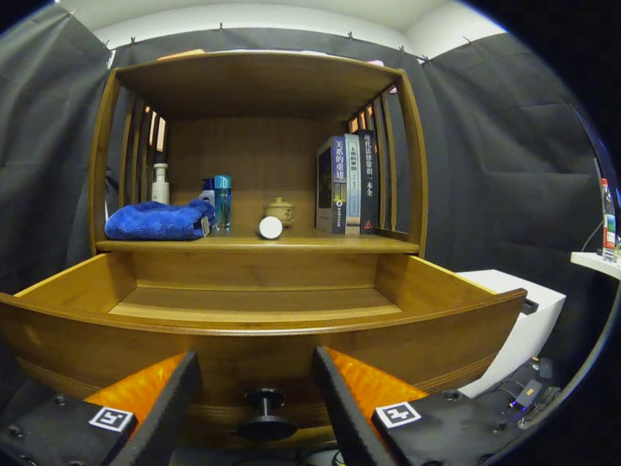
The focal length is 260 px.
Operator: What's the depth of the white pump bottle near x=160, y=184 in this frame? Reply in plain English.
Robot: Estimated at 53.3 cm.
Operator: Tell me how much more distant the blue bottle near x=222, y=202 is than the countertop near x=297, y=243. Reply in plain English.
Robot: It's 19.7 cm farther away.
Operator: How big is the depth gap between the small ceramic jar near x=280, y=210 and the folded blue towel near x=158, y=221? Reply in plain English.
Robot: Estimated 27.6 cm.
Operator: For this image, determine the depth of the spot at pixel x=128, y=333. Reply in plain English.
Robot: Depth: 11.1 cm.
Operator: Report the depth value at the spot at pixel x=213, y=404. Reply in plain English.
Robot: That's 12.4 cm.
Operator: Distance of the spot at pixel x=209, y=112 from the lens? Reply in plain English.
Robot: Looks like 60.7 cm.
